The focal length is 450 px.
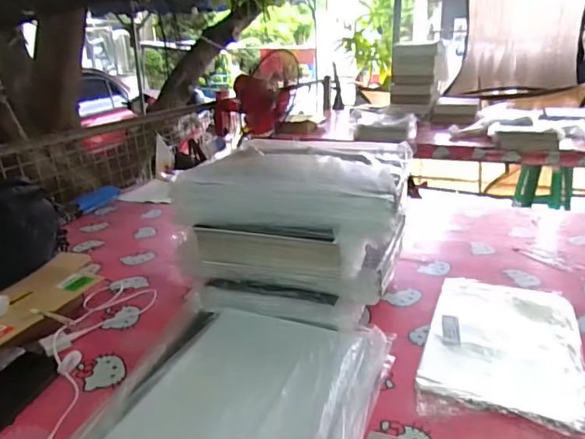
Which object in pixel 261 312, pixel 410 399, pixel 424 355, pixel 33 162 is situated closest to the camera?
pixel 410 399

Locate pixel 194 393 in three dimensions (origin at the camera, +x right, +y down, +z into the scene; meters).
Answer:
(-0.134, 0.238, 0.611)

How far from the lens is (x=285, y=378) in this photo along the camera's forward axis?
63.9 cm

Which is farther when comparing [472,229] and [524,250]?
[472,229]

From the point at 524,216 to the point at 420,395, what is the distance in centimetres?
83.6

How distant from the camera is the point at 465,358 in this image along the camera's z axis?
2.290ft

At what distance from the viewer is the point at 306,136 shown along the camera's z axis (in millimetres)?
2665

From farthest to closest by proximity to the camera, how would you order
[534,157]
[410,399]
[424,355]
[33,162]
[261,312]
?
[534,157], [33,162], [261,312], [424,355], [410,399]

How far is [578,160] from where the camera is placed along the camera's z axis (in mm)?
2004

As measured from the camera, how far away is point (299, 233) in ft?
2.457

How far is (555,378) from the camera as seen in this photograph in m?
0.643

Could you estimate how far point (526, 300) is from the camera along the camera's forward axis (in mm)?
821

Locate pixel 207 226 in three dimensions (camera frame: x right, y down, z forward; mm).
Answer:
(-147, 13, 778)

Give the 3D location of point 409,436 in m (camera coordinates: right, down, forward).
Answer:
(0.150, 0.279, 0.573)

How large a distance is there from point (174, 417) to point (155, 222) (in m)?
0.810

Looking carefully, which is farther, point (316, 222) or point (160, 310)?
point (160, 310)

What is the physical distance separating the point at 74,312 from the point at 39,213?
0.684 ft

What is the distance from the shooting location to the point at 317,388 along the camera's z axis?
24.24 inches

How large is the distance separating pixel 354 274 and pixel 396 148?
0.332 metres

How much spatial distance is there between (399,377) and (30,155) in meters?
1.243

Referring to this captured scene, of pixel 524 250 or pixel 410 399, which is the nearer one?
pixel 410 399

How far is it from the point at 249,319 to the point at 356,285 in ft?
0.636

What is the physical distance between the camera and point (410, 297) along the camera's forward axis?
88.2cm
